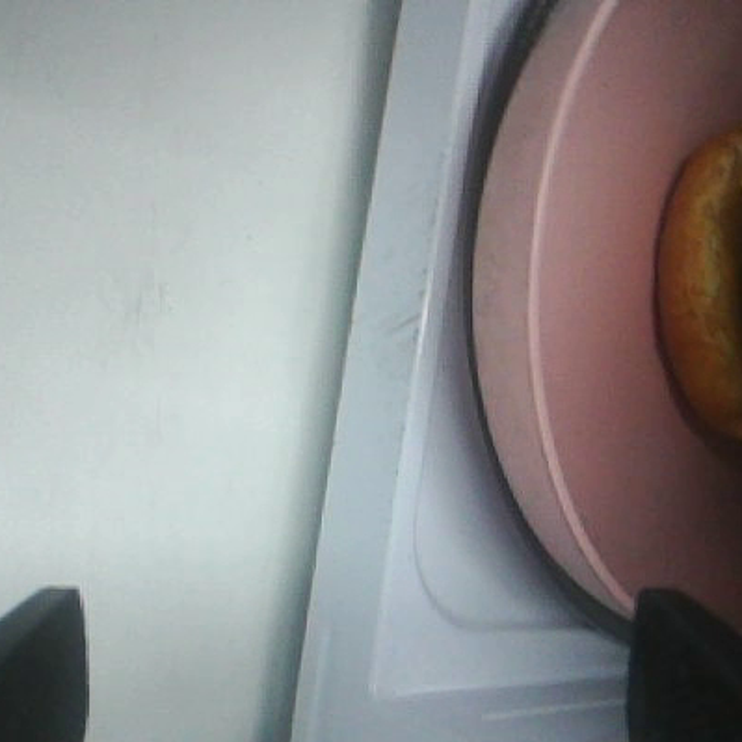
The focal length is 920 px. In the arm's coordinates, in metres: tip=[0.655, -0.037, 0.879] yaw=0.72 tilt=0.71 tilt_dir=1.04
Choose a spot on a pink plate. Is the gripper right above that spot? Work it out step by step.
Pink plate: pixel (636, 501)
Going straight down, the gripper lands at: (1, 472)
Error right in the picture ≈ 0.157 m
Error up in the picture ≈ -0.018 m
Picture right, in the arm's axes = (cos(yaw), sin(yaw)) = (cos(0.72), sin(0.72)) = (0.752, 0.659)
Picture up, in the arm's axes = (-sin(yaw), cos(yaw)) = (-0.659, 0.752)
Move = error right * picture right + error up * picture up = 0.157 * (0.752, 0.659) + (-0.018) * (-0.659, 0.752) = (0.130, 0.090) m
Target = tip + move = (0.655, -0.037) + (0.130, 0.090) = (0.785, 0.053) m
Length of the move = sqrt(0.130^2 + 0.090^2) = 0.158 m
Lined up (within 0.02 m)? 0.158 >= 0.02, so no
